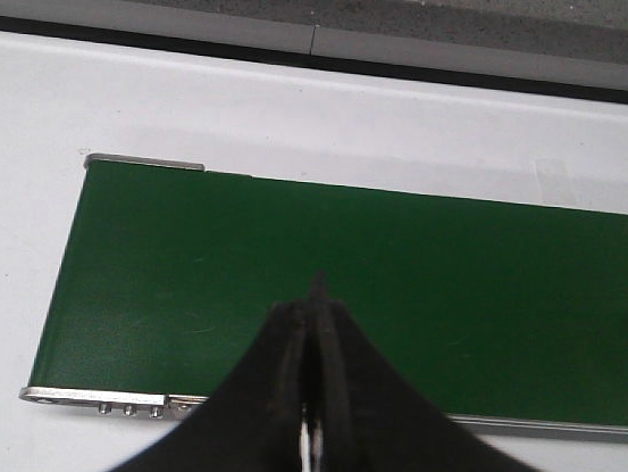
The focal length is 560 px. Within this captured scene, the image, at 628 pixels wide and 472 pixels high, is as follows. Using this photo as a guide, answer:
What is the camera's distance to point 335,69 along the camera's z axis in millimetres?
527

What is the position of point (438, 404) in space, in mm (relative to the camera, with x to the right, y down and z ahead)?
(74, 99, 337)

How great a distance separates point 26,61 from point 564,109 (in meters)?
0.499

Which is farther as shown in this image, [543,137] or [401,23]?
[543,137]

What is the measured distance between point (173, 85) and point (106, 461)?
306mm

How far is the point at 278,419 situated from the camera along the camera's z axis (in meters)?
0.072

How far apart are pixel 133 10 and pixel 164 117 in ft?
0.313

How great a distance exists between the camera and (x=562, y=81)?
54.5 centimetres

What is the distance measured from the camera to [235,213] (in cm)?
37.3

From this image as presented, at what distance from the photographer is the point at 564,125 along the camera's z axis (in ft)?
1.760

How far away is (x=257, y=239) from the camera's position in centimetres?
36.8

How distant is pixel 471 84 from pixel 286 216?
0.274 meters

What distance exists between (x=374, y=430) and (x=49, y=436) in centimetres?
36.1

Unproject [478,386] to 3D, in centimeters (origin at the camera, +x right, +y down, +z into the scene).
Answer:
(10.0, 9.0, 34.6)

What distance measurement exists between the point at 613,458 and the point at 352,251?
23.9 centimetres

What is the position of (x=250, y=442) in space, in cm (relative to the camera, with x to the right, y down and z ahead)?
(-0.7, 2.4, 6.6)

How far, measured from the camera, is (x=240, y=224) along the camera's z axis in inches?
14.58

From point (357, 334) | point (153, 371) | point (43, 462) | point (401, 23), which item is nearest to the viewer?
point (357, 334)

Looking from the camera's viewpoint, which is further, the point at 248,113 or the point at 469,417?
the point at 248,113

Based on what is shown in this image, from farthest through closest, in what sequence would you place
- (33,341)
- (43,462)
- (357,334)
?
1. (33,341)
2. (43,462)
3. (357,334)

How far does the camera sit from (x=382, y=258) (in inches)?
14.72

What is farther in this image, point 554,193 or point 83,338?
point 554,193

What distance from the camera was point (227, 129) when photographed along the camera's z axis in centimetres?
48.1
